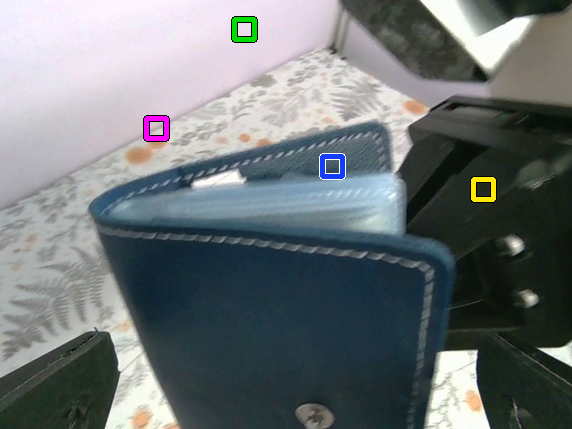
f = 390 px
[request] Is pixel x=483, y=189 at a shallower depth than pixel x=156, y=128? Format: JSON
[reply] {"answer": true}
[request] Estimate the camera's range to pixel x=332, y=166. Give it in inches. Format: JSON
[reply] {"answer_in": 4.1}
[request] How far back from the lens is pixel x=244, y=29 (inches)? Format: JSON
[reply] {"answer_in": 26.6}
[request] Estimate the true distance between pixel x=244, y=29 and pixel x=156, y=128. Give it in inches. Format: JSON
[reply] {"answer_in": 9.1}
